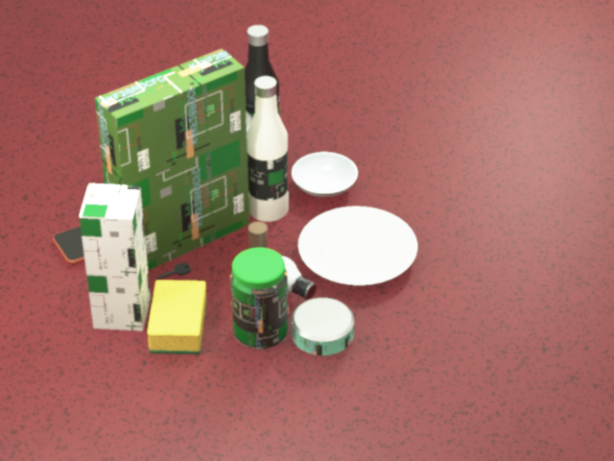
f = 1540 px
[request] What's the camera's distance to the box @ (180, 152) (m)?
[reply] 2.12
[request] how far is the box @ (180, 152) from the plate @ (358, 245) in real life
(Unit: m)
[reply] 0.31
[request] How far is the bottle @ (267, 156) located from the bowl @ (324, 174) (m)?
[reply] 0.18
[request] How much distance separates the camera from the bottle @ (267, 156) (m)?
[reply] 2.22
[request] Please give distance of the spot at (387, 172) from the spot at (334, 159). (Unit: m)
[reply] 0.08
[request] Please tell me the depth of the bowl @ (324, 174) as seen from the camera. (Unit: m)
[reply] 2.38
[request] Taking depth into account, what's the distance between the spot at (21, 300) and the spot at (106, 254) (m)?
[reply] 0.20
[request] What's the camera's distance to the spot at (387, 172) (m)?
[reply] 2.39
